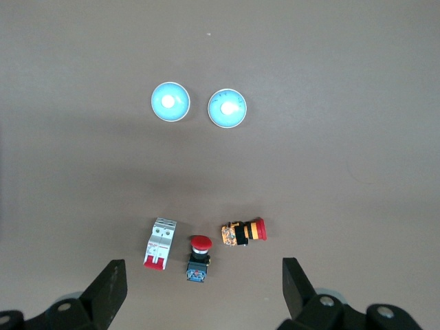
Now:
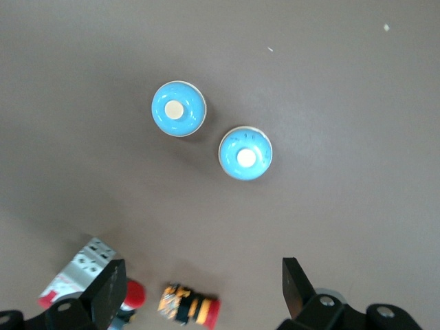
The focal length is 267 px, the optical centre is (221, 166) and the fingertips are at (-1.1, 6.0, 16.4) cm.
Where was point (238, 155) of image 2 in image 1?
[222, 110]
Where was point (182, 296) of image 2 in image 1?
[235, 226]
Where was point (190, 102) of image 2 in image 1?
[175, 93]
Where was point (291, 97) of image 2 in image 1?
[238, 57]
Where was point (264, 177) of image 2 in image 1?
[247, 117]
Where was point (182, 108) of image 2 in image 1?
[172, 99]
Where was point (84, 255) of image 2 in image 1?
[157, 226]
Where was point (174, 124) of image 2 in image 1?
[173, 112]
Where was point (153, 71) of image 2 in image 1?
[142, 87]
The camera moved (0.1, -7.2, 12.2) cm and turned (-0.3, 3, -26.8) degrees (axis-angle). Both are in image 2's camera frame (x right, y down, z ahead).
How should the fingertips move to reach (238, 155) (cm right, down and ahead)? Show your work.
Match in image 1: (222, 110)
Lens distortion: small
With the camera's turn undone = (222, 110) rotated by (0.3, -3, 26.8) degrees = (234, 112)
Shift in y = 112 − 155 = -43 px
Pixels from centre = 112 − 166 = -54 px
Depth = (focal length × move down − pixels from centre × move ahead) ÷ shift = (267 × (-7.2) − (-54) × 12.2) ÷ (-43) = (-1922.4 − (-658.8)) ÷ (-43) = -1263.6 ÷ (-43) = 29.4 cm
Right of the camera = (x − centre x) × depth ÷ focal length = (238 − 221) × 29.4 ÷ 267 = 1.9 cm
Down from the camera = (y − centre y) × depth ÷ focal length = (155 − 166) × 29.4 ÷ 267 = -1.2 cm
Offset = (right, down, depth) − fingertips = (1.9, -1.2, 29.4) − (-1.1, 6.0, 16.4) = (3.0, -7.2, 13.0) cm
Between the fingers? no
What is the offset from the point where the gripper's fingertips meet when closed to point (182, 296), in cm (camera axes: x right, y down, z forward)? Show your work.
Match in image 1: (235, 226)
Lens distortion: small
With the camera's turn undone = (235, 226) rotated by (0.3, -3, 26.8) degrees = (193, 221)
Shift in y = 221 − 296 = -75 px
Pixels from centre = 221 − 166 = 55 px
Depth = (focal length × move down − pixels from centre × move ahead) ÷ shift = (267 × (-7.2) − 55 × 12.2) ÷ (-75) = (-1922.4 − 671) ÷ (-75) = -2593.4 ÷ (-75) = 34.6 cm
Right of the camera ≈ -5.1 cm
Down from the camera ≈ 17.0 cm
Offset = (right, down, depth) − fingertips = (-5.1, 17.0, 34.6) − (-1.1, 6.0, 16.4) = (-4.0, 11.0, 18.2) cm
Between the fingers? no
